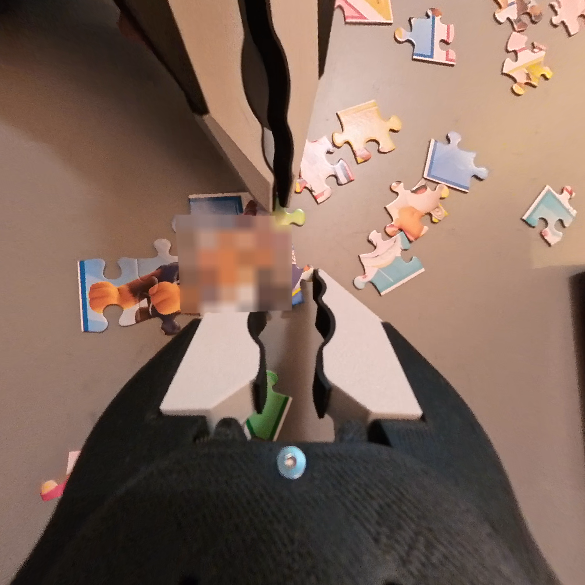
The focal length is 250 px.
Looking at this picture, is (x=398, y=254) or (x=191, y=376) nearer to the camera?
(x=191, y=376)

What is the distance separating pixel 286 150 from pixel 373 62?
126 millimetres

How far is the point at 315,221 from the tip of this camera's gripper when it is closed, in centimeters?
4.2

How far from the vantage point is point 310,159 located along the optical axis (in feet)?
0.57

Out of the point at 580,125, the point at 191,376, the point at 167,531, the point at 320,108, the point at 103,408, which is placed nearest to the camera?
the point at 167,531

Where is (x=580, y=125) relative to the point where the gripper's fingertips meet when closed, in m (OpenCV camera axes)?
(0.241, -0.125, 0.052)

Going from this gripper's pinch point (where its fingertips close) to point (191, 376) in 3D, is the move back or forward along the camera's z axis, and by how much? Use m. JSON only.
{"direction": "back", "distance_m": 0.081}

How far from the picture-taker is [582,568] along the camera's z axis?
0.585 ft

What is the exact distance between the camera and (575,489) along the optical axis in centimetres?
18.2

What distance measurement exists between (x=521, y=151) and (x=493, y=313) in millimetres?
133

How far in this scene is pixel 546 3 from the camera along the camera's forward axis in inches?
8.20

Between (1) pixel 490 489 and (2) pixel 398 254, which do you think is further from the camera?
(2) pixel 398 254

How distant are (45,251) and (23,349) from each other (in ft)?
0.19

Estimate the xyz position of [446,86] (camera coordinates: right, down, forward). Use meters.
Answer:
(0.120, -0.161, 0.191)

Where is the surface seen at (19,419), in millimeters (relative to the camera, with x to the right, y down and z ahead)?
(-155, 72, 140)

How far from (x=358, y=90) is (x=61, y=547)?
0.25 meters

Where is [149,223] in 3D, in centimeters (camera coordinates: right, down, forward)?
(-9.1, -4.4, 15.6)

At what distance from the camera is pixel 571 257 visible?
0.20 meters

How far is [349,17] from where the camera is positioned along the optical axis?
0.597ft

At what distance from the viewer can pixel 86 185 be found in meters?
0.15

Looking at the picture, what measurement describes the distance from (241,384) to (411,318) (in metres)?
0.15

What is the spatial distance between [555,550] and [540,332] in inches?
6.13

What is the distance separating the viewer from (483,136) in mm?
192

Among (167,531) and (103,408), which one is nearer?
(167,531)

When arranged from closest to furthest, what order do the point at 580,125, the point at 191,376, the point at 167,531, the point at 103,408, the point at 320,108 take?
the point at 167,531, the point at 191,376, the point at 103,408, the point at 320,108, the point at 580,125

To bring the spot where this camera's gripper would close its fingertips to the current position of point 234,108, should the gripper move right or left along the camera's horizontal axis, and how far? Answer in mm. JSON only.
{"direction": "left", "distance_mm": 25}

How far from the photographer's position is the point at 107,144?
0.15 meters
